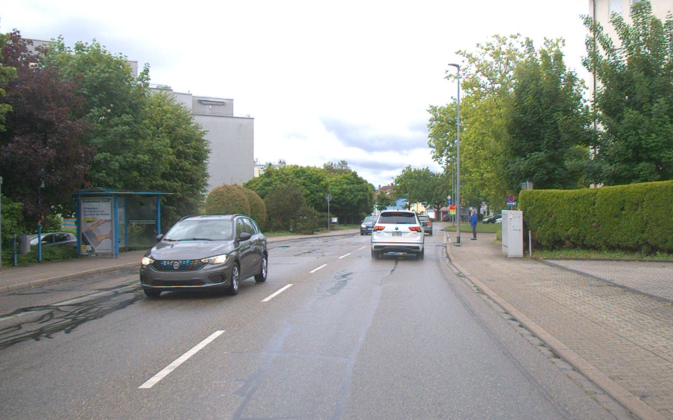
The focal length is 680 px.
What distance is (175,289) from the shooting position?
12.8 metres

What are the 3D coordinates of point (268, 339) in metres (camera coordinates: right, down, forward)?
(-0.82, 1.50, 8.24)

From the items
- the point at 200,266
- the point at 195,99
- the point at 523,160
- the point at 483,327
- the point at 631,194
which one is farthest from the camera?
the point at 195,99

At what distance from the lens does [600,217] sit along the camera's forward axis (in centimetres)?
2028

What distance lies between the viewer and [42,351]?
797cm

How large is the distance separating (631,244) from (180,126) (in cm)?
2219

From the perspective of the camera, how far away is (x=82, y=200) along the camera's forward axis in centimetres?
2501

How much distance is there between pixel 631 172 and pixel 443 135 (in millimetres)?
46972

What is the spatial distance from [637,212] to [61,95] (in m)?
18.8

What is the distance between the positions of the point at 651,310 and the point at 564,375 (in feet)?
13.4

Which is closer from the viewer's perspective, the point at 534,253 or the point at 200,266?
the point at 200,266

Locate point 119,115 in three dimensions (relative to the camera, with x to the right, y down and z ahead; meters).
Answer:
(-8.67, -3.59, 27.28)

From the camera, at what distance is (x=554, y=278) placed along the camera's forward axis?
15.1 metres

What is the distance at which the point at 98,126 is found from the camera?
2532 cm

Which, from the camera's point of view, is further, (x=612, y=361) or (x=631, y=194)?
(x=631, y=194)

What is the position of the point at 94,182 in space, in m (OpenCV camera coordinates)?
(-9.13, -0.98, 25.81)

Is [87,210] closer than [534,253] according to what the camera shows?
No

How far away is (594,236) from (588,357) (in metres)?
14.4

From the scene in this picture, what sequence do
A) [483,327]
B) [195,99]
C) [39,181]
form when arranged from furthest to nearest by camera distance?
[195,99] > [39,181] > [483,327]

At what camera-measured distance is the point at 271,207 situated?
50446 millimetres

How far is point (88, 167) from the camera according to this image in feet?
82.6

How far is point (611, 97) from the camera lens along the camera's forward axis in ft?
87.0

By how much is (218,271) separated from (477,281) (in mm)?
6003
